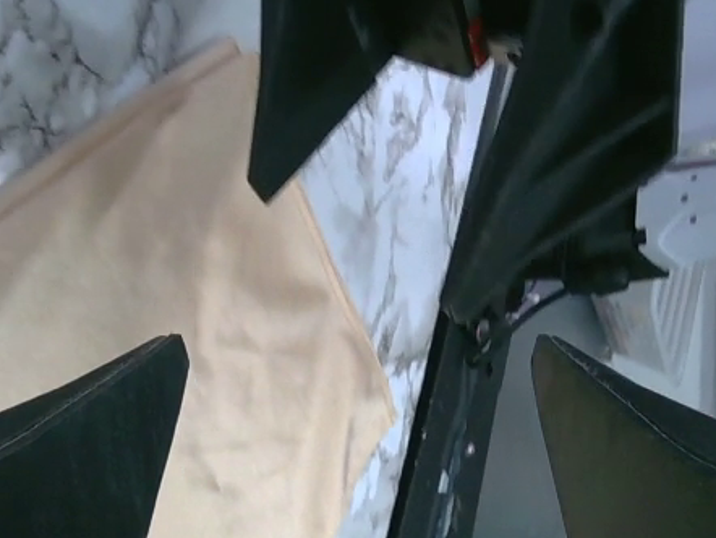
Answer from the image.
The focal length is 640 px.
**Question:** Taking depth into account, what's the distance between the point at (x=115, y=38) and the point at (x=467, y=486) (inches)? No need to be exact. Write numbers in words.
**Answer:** Seventeen inches.

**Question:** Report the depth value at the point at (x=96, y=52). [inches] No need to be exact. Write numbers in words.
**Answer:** Ten inches.

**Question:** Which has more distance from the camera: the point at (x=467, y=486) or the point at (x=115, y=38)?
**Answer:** The point at (x=467, y=486).

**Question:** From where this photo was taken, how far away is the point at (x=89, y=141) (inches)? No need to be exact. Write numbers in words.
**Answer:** Nine inches.

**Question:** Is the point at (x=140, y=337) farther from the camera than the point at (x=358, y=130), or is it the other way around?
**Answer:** The point at (x=358, y=130).

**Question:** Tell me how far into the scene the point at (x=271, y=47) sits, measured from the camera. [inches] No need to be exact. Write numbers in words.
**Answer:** Eight inches.

